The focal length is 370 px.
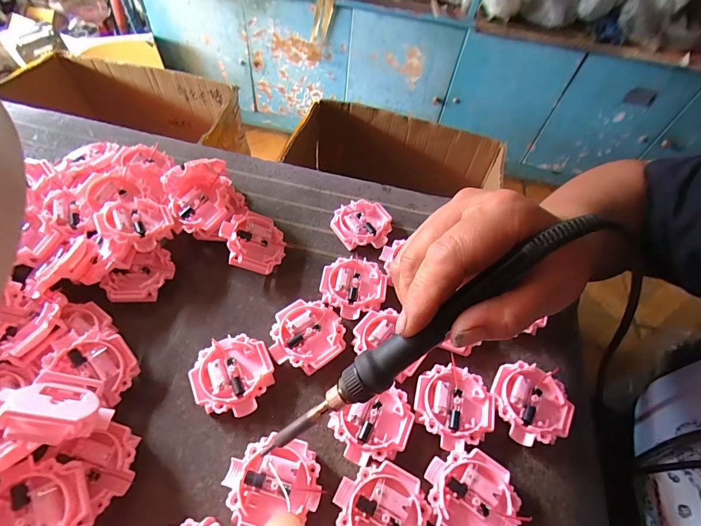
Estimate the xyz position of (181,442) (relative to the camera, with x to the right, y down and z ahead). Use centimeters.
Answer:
(-10.9, 11.6, 23.9)

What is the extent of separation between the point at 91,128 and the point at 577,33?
1.23 metres

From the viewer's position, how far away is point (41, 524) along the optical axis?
0.613ft

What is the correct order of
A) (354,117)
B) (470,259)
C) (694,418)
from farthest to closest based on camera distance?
(354,117), (694,418), (470,259)

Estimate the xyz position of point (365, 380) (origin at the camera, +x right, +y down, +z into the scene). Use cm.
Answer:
(0.8, 5.9, 18.9)

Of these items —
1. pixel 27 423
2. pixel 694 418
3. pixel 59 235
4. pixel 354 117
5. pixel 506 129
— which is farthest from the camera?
pixel 506 129

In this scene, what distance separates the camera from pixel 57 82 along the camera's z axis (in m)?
0.80

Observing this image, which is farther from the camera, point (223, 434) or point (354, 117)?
point (354, 117)

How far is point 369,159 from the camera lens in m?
0.85

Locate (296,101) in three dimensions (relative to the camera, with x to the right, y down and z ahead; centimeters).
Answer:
(-19.3, -57.8, 133.1)

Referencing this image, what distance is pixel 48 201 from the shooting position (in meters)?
0.31

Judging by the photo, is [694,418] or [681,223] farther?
[681,223]

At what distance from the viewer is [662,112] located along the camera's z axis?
113.3 centimetres

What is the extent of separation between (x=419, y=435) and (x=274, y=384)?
0.10 m

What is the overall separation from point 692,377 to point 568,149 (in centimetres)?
124.1

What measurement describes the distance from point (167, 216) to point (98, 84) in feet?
2.44

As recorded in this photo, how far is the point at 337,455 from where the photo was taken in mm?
240

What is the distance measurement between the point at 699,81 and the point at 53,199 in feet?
5.00

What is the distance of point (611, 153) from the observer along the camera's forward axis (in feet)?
4.16

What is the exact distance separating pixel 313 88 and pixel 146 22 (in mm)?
645

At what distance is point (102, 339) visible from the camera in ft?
0.82

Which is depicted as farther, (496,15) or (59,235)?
(496,15)

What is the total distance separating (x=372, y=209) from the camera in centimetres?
35.3
